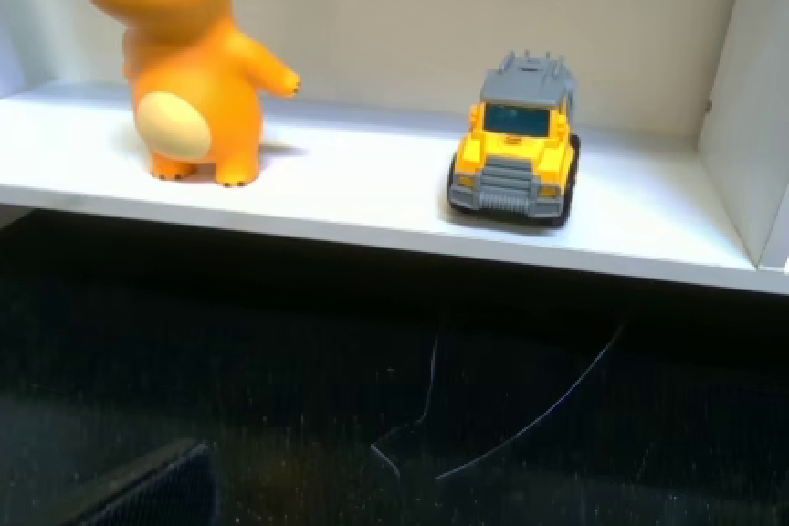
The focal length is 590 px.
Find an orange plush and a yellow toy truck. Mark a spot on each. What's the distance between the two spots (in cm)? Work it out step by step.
Orange plush: at (199, 68), depth ≈ 29.9 cm
Yellow toy truck: at (517, 157), depth ≈ 28.0 cm
Offset in the image plane ≈ 16.8 cm
Depth offset = 29.9 - 28.0 = 1.9 cm
Total distance = √(offset in the image plane² + depth offset²) = √(16.8² + 1.9²) = 16.9 cm
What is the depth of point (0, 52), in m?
0.444
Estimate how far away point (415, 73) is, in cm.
44.7
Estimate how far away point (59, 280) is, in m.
0.415
